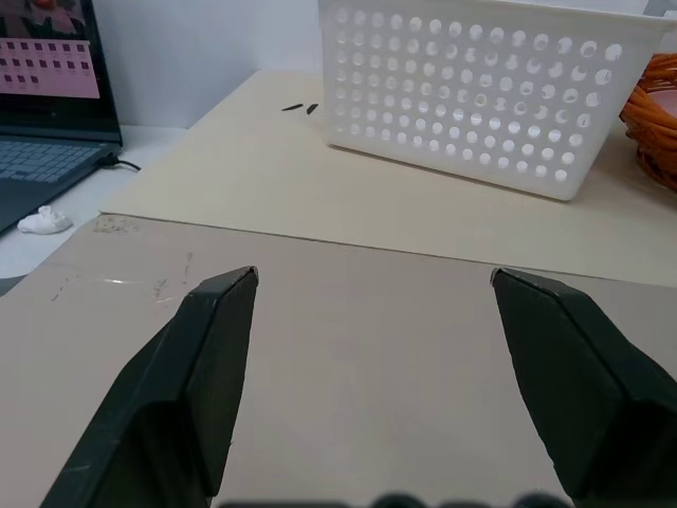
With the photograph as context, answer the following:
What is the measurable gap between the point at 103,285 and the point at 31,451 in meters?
0.104

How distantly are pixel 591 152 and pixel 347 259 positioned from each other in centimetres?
19.9

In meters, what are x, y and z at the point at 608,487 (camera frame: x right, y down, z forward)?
(0.043, 0.036, 0.065)

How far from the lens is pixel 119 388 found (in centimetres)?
6.3

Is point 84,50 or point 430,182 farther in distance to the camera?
point 84,50

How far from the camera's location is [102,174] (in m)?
0.539

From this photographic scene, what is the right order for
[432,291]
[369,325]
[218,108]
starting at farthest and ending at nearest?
[218,108] → [432,291] → [369,325]

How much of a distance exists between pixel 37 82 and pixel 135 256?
1.524ft

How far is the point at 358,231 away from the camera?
30.6 centimetres

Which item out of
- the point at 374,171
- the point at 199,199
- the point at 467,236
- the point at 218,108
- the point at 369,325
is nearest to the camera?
the point at 369,325

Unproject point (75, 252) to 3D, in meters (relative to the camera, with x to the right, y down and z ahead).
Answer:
(-0.175, -0.003, 0.277)

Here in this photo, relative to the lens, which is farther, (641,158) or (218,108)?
(218,108)

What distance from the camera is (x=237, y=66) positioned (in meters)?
0.595

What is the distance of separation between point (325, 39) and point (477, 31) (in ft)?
0.404

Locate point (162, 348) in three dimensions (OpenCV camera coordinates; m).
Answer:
(-0.028, 0.015, 0.067)

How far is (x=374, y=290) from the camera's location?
25.7 centimetres

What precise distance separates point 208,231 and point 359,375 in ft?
0.527

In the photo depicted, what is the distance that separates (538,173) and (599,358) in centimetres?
30.4

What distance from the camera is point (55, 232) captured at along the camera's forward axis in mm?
436

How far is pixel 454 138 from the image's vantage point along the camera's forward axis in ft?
1.135

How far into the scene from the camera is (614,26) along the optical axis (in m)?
0.254

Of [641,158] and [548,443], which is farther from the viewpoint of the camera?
[641,158]

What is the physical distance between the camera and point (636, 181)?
370 mm
